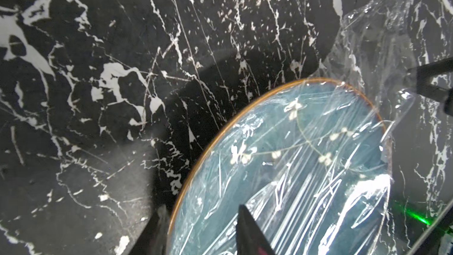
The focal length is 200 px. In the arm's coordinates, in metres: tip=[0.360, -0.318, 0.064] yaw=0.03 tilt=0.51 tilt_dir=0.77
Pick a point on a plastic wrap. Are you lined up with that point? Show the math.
Plastic wrap: at (298, 160)
Going straight down, the gripper lands at: (187, 189)
Error right in the picture ≈ 0.099 m
Error up in the picture ≈ -0.004 m
Picture right, in the arm's axes = (cos(yaw), sin(yaw)) = (cos(0.03), sin(0.03)) = (1.000, 0.030)
Picture up, in the arm's axes = (-sin(yaw), cos(yaw)) = (-0.030, 1.000)
Move = error right * picture right + error up * picture up = 0.099 * (1.000, 0.030) + (-0.004) * (-0.030, 1.000) = (0.099, -0.001) m
Target = tip + move = (0.360, -0.318) + (0.099, -0.001) = (0.459, -0.319) m
Distance to move = sqrt(0.099^2 + (-0.001)^2) = 0.099 m
Lined up (within 0.02 m)? 0.099 >= 0.02, so no
